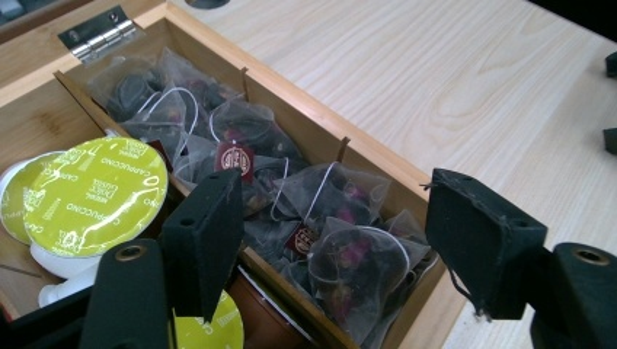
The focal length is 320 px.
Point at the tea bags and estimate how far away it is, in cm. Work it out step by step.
Location: (349, 255)
Endpoints: (312, 251), (388, 297)
Size in pixels = √((388 − 312)² + (297 − 251)²) = 89 px
Physical size ≈ 3.8 cm
Distance from the camera = focal length × physical size ÷ size in pixels = 320 × 3.8 ÷ 89 = 13.7 cm
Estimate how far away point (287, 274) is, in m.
0.15
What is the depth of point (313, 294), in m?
0.14
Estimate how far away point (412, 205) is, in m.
0.15
